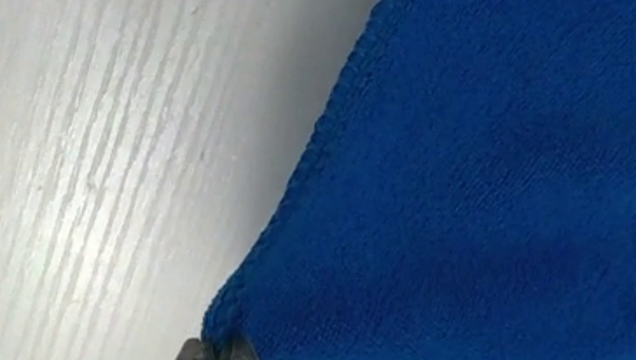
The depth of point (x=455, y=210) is 202 millimeters.
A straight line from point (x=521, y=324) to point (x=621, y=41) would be 77 millimeters long.
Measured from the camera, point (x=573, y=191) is 206 millimeters away.
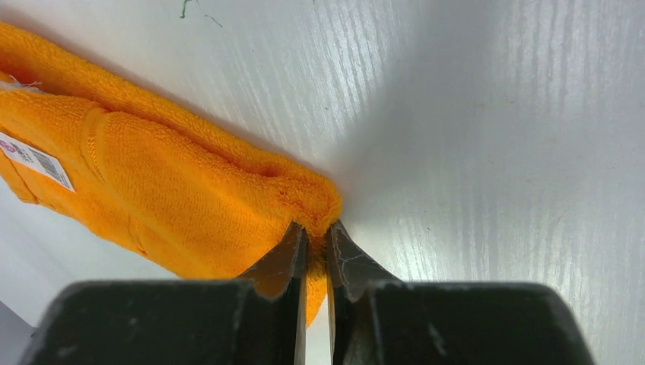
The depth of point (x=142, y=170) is 154 millimeters.
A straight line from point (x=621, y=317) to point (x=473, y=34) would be 123 millimeters long.
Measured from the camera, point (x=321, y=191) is 135 millimeters away.
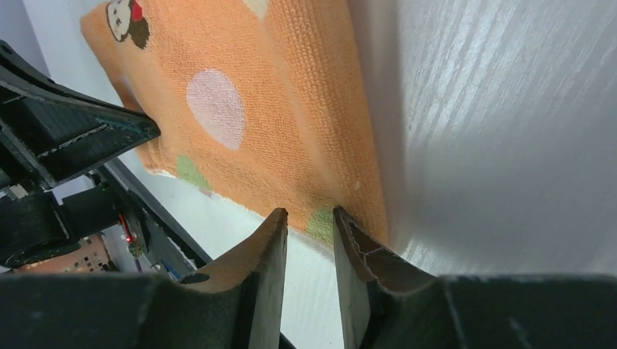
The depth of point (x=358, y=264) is 83 millimeters.
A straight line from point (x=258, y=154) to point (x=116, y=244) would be 581 millimeters long.
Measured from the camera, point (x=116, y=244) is 629 millimeters away.
